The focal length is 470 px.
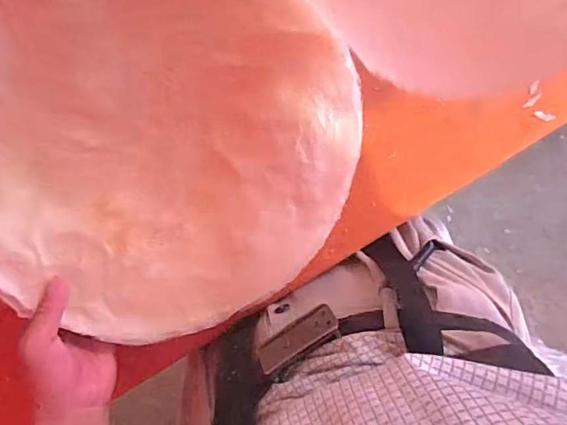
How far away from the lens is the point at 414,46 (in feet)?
1.105

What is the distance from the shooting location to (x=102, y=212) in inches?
16.35

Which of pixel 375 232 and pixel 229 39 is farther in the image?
pixel 375 232

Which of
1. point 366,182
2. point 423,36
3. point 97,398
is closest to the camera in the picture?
point 423,36

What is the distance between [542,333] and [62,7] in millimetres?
1366

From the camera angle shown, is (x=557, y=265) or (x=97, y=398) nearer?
(x=97, y=398)

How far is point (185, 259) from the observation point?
437mm

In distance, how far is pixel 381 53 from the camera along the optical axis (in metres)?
0.359

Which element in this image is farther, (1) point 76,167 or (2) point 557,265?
(2) point 557,265

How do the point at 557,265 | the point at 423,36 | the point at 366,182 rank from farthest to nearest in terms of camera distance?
the point at 557,265 → the point at 366,182 → the point at 423,36

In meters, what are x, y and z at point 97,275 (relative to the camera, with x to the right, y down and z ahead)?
(-0.163, 0.054, 0.412)

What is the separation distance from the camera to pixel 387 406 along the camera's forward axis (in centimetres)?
26.4

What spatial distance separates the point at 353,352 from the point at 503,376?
0.095 metres

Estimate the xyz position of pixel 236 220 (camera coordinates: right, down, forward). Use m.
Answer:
(-0.044, 0.007, 0.438)

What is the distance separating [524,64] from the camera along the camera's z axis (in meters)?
0.281

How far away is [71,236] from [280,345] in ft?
0.659

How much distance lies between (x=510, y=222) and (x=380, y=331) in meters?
1.065

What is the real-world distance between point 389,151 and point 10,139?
1.120 feet

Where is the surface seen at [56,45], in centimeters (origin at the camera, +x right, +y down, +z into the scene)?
(-19.9, -14.6, 39.5)

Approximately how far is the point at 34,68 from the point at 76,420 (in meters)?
0.295

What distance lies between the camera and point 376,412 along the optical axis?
264 mm

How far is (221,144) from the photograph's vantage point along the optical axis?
16.93 inches

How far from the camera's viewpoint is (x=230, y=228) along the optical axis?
439mm
